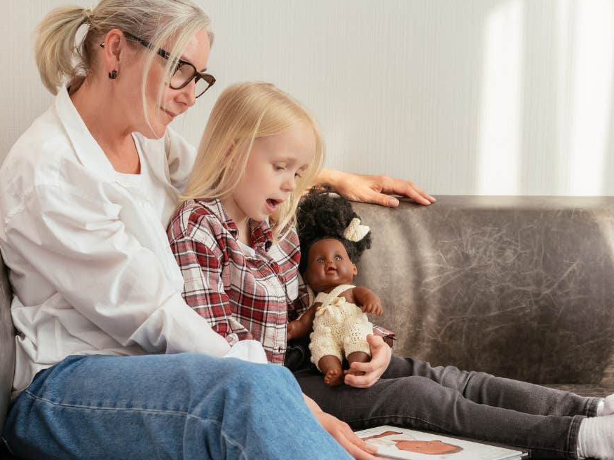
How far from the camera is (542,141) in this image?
2.20 meters

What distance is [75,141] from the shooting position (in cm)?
150

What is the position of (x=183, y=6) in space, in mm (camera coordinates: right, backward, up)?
(-207, -1520, 376)

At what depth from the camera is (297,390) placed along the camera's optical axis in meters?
1.30

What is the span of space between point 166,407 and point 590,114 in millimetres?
1401

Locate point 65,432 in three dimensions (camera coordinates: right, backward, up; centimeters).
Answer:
(-35, -132, -29)

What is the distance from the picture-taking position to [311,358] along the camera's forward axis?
5.66 feet

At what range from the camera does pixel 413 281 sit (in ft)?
6.22

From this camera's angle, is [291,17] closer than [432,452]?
No

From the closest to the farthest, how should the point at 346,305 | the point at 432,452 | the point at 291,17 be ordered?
the point at 432,452
the point at 346,305
the point at 291,17

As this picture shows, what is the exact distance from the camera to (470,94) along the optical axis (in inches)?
84.9

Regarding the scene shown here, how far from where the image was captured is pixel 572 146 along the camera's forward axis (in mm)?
2203

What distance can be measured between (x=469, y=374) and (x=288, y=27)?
0.89 meters

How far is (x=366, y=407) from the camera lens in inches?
63.6

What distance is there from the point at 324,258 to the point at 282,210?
0.13 m

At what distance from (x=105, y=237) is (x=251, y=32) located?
816mm

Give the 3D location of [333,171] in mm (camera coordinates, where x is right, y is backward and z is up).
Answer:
(60, -2001, 130)

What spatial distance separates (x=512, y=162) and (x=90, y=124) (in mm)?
1078

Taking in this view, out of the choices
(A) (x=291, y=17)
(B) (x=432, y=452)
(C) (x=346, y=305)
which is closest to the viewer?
(B) (x=432, y=452)

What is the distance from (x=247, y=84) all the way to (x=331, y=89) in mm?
420

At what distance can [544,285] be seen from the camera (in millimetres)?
1911

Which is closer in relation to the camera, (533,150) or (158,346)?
(158,346)

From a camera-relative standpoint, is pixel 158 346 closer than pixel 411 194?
Yes
